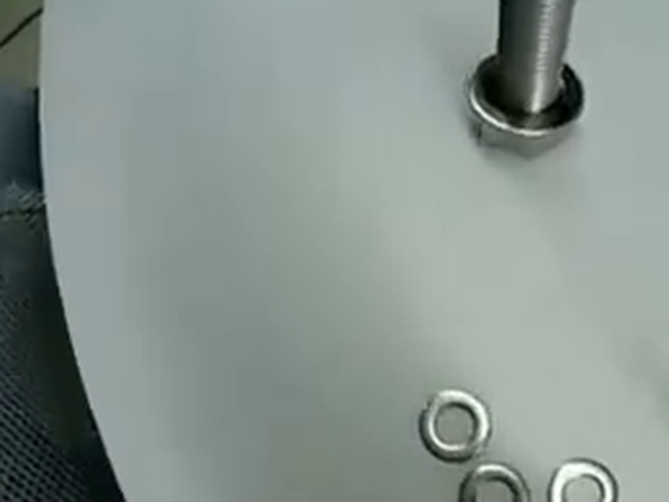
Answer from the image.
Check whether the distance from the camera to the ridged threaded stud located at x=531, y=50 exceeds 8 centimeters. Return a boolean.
true
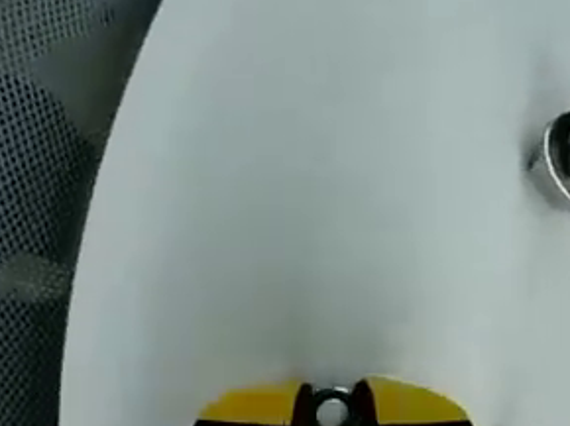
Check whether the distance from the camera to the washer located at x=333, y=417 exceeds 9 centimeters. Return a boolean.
true
